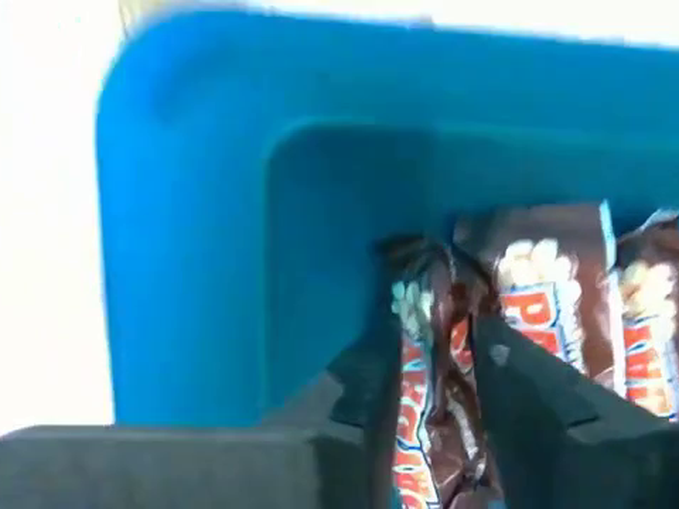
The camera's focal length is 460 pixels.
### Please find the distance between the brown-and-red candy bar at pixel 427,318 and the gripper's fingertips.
approximately 6 mm

